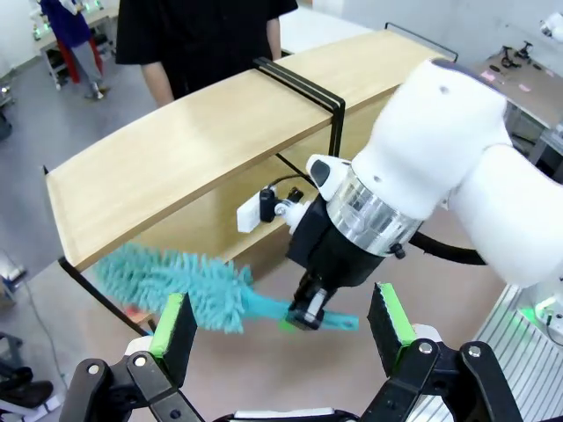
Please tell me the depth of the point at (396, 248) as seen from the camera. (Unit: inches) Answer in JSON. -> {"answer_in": 10.5}
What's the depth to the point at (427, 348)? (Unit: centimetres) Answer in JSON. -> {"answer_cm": 9.1}
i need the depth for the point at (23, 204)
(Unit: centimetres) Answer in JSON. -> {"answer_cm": 176.4}
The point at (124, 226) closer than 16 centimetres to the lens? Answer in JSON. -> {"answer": false}
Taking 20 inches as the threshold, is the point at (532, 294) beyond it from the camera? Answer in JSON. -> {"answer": true}
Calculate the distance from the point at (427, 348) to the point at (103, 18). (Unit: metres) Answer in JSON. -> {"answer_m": 3.492}
